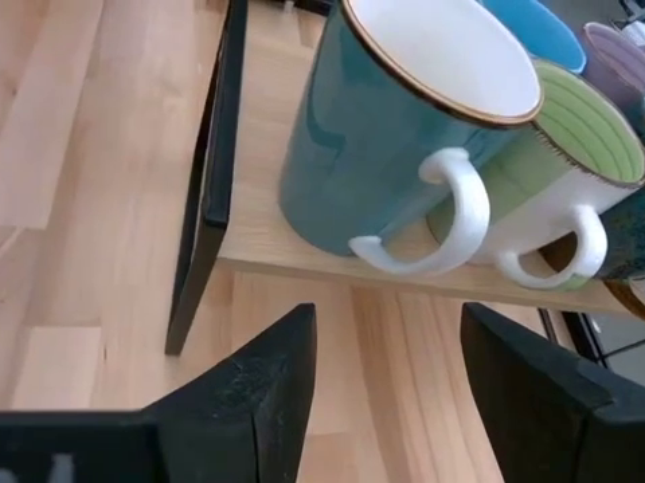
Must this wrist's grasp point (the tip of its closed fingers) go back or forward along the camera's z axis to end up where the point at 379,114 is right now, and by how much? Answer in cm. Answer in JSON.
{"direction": "forward", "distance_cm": 5.4}

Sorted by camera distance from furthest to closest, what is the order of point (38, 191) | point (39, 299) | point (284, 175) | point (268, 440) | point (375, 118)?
point (38, 191)
point (39, 299)
point (284, 175)
point (375, 118)
point (268, 440)

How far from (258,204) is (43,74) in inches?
12.47

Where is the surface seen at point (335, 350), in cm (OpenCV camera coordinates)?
(1.2, 9.6, 38.1)

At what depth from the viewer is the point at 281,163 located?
10.86 inches

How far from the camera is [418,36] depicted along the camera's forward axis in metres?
0.17

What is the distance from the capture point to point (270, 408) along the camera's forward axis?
0.07 m

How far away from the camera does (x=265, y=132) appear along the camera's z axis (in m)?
0.28

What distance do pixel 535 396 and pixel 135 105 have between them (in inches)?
18.37

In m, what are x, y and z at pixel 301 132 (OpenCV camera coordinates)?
(-0.009, -0.052, 0.208)

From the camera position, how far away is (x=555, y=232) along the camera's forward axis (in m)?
0.23

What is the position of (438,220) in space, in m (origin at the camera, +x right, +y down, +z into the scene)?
(0.075, -0.013, 0.273)

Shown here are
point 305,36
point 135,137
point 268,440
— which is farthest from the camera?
point 305,36

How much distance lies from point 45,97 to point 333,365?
1.174 ft

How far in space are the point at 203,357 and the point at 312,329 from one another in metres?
0.27

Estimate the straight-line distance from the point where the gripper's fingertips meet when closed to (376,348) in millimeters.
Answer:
301

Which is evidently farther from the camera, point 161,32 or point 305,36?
point 305,36

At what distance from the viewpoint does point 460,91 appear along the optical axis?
157mm

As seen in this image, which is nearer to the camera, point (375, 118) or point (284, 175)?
point (375, 118)

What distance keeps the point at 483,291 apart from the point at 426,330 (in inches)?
6.26

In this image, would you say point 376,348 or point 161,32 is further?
point 161,32

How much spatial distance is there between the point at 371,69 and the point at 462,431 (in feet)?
1.13

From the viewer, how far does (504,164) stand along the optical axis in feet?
0.69

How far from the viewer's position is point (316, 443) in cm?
33.4

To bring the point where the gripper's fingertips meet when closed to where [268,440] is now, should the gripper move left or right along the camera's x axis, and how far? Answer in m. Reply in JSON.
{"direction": "left", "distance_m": 0.026}

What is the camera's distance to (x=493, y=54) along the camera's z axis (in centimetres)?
18.6

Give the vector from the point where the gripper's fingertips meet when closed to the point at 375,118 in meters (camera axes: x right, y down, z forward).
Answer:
(0.002, -0.066, 0.057)
